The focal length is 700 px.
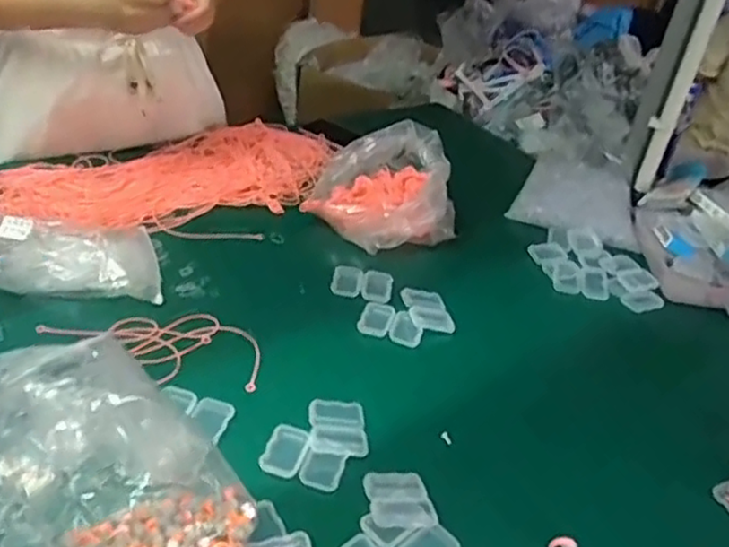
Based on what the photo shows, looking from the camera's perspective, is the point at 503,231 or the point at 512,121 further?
the point at 512,121

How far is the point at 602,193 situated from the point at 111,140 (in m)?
0.818

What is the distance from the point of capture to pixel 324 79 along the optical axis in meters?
1.865

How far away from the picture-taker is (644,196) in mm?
1206

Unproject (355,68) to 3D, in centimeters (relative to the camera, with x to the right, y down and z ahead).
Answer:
(-2.6, -60.4, 205.1)

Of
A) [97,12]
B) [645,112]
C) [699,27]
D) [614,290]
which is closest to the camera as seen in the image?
[97,12]

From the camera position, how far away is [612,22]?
2.248m

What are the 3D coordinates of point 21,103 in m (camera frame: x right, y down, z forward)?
(-0.507, -0.252, 1.031)

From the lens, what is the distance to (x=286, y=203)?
42.61 inches

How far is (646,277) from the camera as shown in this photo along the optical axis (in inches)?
39.99

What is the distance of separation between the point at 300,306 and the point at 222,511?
0.339m

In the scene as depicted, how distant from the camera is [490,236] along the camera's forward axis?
42.50 inches

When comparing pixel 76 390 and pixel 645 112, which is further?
pixel 645 112

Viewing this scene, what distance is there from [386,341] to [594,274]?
37.0 cm

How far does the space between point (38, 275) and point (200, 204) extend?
273 millimetres

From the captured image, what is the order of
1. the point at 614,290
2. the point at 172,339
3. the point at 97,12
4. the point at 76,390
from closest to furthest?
the point at 76,390 < the point at 172,339 < the point at 97,12 < the point at 614,290

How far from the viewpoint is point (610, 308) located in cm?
100.0

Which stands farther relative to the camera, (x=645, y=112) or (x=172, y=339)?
(x=645, y=112)

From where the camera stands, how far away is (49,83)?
3.351 ft

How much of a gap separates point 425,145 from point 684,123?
22.17 inches

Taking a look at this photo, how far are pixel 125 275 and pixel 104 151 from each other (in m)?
0.367

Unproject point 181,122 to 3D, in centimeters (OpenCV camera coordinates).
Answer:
(-31.0, -25.6, 118.0)

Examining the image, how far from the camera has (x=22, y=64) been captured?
1.005 m
